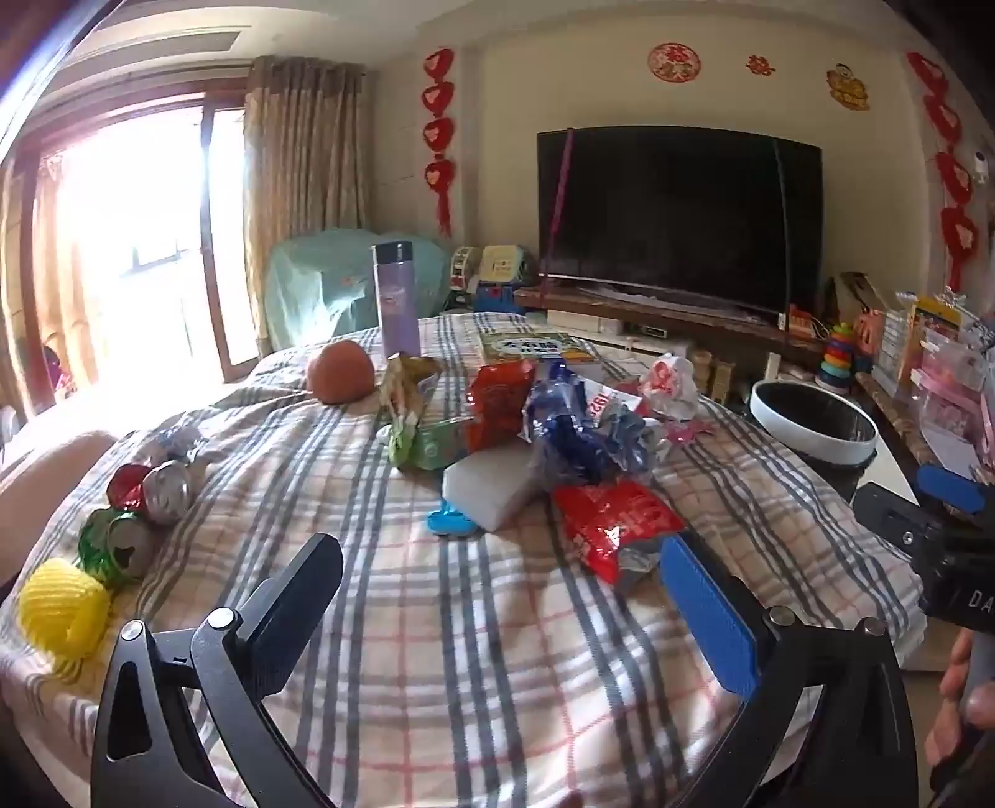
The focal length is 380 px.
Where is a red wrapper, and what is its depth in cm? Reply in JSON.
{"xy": [620, 526], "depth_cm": 21.4}
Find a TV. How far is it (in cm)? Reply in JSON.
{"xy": [713, 217], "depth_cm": 111.5}
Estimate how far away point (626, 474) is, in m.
0.291
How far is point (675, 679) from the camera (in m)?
0.153
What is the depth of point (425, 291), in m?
1.824
